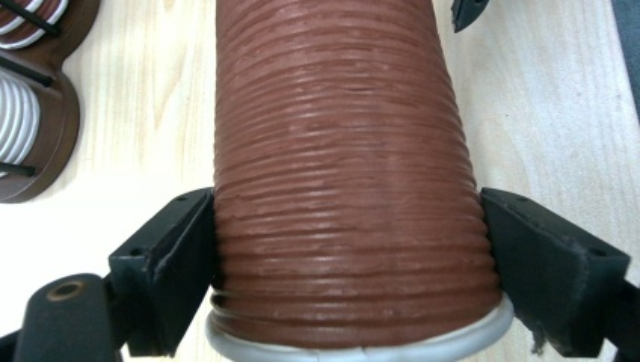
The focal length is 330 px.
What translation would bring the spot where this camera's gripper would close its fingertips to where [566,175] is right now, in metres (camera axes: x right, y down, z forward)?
(0.107, -0.010, 0.040)

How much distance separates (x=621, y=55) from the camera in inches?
6.14

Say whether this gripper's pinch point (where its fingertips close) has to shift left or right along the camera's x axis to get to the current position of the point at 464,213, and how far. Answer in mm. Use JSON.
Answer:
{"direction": "right", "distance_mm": 22}

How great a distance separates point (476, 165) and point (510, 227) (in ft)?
0.322

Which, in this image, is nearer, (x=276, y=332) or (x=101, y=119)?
(x=276, y=332)

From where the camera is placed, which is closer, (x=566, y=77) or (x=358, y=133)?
(x=358, y=133)

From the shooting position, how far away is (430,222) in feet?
0.214

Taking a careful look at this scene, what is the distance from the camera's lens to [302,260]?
0.062 m

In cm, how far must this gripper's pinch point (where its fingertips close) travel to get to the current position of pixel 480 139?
9.3

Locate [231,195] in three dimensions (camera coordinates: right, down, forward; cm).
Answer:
(-2.0, 0.3, 7.5)

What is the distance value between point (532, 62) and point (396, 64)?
13.6 cm

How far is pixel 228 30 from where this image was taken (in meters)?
0.081

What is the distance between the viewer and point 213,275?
8.2 cm

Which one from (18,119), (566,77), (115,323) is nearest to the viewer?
(115,323)

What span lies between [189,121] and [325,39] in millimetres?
164

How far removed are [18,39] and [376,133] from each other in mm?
290

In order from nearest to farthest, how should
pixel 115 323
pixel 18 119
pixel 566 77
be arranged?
pixel 115 323, pixel 566 77, pixel 18 119

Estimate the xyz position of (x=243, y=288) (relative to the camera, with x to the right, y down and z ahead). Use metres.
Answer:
(-0.016, 0.023, 0.069)

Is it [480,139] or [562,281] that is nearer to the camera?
[562,281]

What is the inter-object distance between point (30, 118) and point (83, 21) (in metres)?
0.080

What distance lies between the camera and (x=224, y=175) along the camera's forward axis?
79 millimetres

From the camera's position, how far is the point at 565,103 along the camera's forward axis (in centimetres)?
15.8

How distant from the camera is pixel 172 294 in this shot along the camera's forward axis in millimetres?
68

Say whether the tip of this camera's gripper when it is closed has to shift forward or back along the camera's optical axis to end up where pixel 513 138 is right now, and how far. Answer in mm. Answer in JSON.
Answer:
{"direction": "forward", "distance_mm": 48}

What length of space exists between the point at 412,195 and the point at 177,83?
0.200 meters

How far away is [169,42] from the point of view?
8.80 inches

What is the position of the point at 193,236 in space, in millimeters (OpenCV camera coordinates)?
(-29, 13, 75)
